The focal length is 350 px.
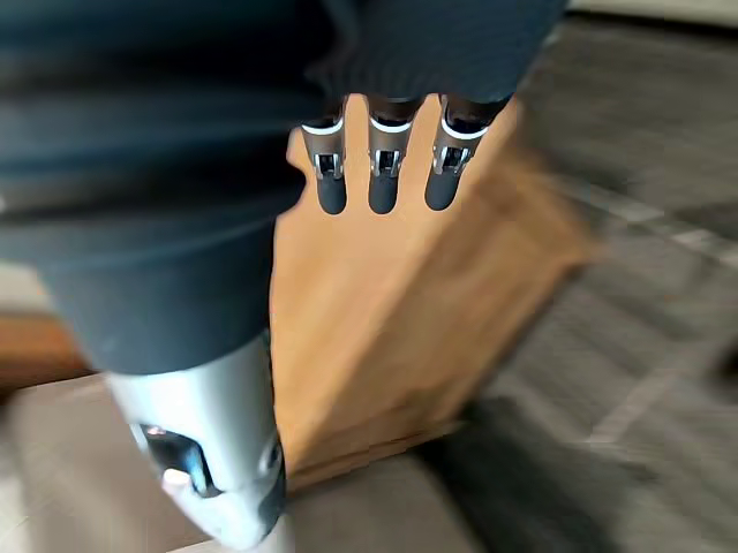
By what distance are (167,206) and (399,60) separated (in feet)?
0.155

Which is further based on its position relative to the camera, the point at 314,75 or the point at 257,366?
the point at 257,366

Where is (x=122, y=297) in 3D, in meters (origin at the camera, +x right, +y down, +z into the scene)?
(-0.044, 0.001, 0.064)

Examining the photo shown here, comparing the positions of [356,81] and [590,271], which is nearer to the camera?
[356,81]

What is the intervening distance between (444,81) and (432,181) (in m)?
0.089

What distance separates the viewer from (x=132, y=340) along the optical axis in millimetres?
72

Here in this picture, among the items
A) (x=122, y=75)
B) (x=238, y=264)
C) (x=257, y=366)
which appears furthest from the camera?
(x=257, y=366)

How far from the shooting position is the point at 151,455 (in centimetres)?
8.3

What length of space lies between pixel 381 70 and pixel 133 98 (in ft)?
0.138

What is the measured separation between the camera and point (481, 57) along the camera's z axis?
0.064m

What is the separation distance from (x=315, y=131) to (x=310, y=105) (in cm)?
6.1

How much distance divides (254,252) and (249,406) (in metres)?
0.045

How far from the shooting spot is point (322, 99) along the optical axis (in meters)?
0.063

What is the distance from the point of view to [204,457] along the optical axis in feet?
0.272

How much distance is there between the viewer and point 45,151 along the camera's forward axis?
0.147 ft

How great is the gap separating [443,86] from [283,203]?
0.041 meters

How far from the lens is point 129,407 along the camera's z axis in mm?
78

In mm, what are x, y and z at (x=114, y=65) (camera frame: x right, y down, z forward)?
(-30, -28, 42)

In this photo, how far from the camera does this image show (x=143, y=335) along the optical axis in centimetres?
7.2

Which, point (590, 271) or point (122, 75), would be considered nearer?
point (122, 75)

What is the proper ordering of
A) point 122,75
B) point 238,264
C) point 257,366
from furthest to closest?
1. point 257,366
2. point 238,264
3. point 122,75

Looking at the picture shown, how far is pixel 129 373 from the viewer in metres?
0.077

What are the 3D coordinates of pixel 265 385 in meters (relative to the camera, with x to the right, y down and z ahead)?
(-0.027, 0.027, 0.100)
